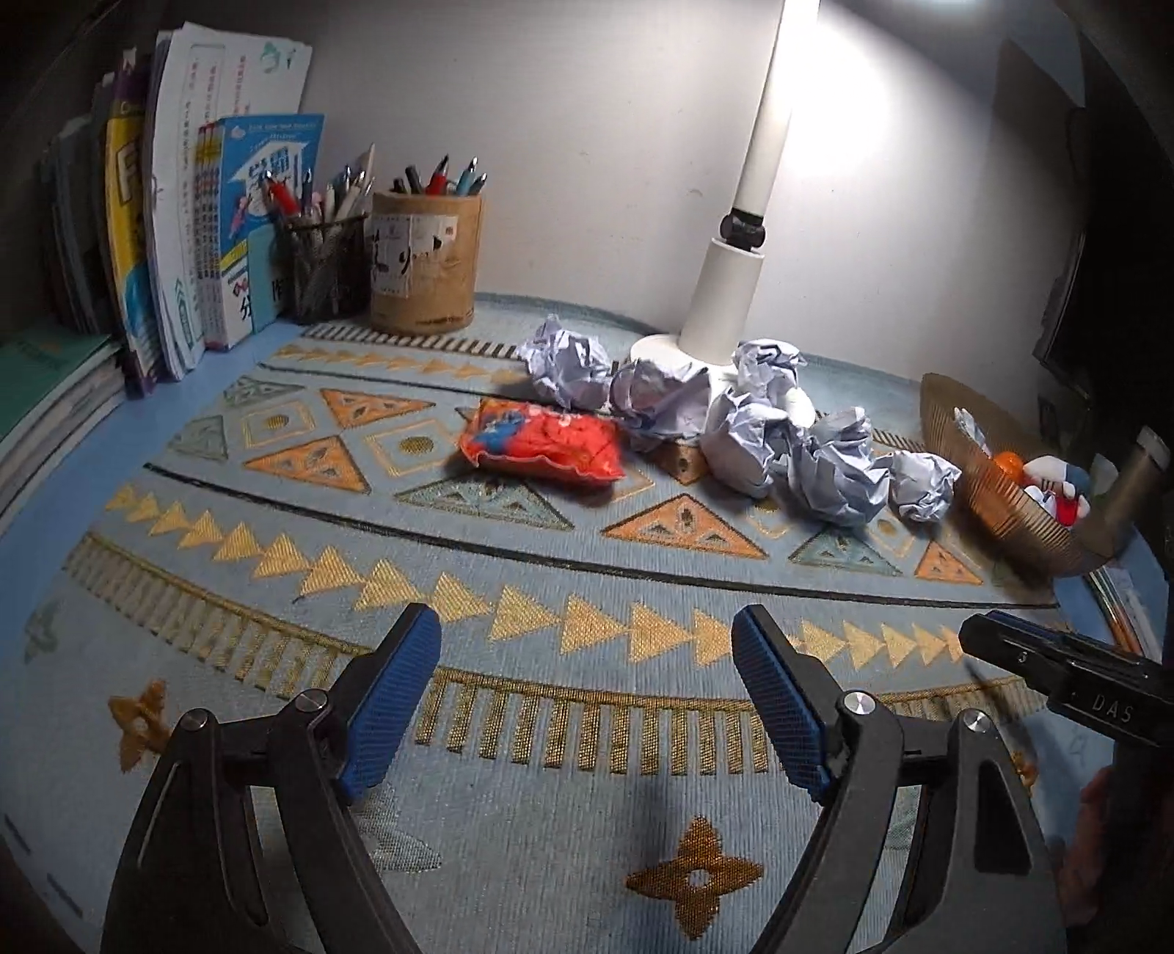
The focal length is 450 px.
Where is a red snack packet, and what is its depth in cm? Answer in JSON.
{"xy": [523, 439], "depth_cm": 22.3}
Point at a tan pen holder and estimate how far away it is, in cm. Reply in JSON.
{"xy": [425, 240], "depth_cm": 29.4}
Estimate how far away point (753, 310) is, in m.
0.399
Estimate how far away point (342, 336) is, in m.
0.334
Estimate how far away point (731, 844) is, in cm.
10.8
